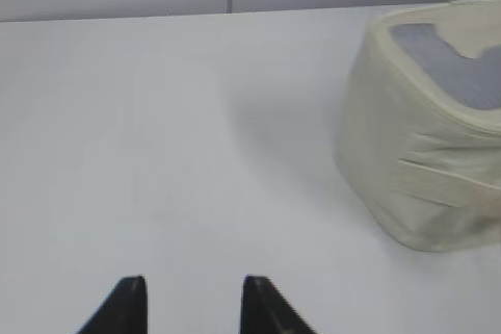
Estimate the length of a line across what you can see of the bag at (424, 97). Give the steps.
Real span ~ 19.3 cm
Opposite edges: (424, 8), (424, 251)
Apparent span = 251 - 8 = 243 px
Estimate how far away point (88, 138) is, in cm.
52.5
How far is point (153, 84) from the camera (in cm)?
58.8
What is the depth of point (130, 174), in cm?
48.9
